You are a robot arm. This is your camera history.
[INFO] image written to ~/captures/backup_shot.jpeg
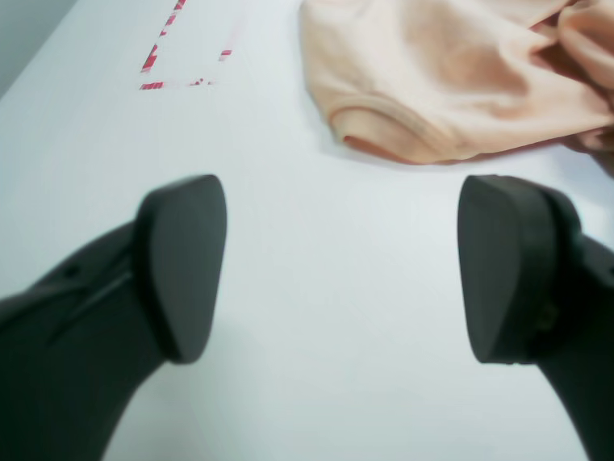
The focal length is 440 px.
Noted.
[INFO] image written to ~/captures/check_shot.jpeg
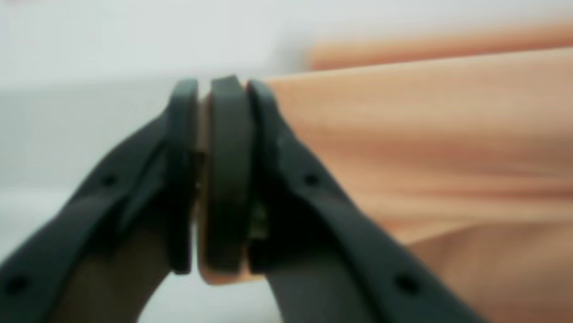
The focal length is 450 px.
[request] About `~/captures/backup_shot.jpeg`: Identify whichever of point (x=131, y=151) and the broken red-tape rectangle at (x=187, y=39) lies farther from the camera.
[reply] The broken red-tape rectangle at (x=187, y=39)
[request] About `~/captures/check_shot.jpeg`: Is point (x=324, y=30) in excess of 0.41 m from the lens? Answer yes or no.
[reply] No
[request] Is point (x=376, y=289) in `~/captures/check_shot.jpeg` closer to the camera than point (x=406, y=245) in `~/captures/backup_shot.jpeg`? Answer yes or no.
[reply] Yes
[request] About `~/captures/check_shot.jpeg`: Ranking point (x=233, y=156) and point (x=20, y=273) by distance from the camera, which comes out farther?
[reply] Point (x=233, y=156)
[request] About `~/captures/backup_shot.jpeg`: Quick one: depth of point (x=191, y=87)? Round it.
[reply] 0.37 m
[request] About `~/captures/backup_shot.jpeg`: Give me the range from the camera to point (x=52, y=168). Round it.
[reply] 0.36 m
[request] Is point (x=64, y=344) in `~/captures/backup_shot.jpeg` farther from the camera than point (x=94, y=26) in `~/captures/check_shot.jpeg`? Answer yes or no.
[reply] No
